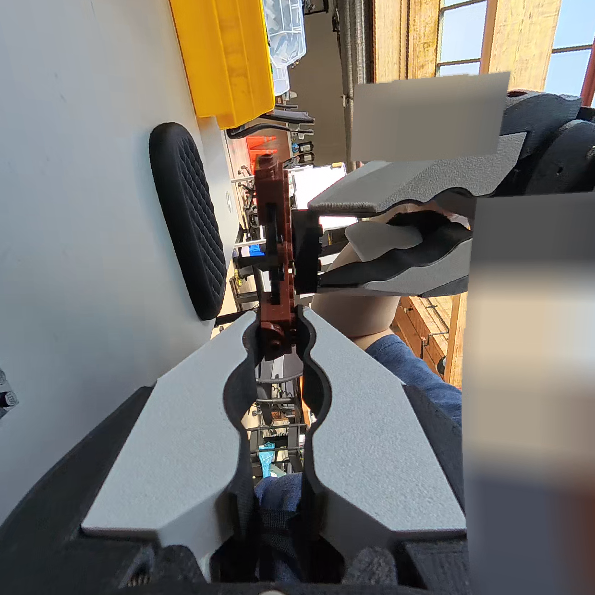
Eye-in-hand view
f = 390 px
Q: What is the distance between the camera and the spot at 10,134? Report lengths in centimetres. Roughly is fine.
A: about 16 centimetres
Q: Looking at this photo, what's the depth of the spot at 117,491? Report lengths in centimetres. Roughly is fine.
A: about 6 centimetres
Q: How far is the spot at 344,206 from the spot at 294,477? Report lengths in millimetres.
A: about 270 millimetres
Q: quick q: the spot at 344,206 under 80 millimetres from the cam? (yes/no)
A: no
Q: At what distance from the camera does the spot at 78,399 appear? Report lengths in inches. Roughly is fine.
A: about 7 inches
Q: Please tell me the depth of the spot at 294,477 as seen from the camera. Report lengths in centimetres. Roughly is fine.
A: about 34 centimetres
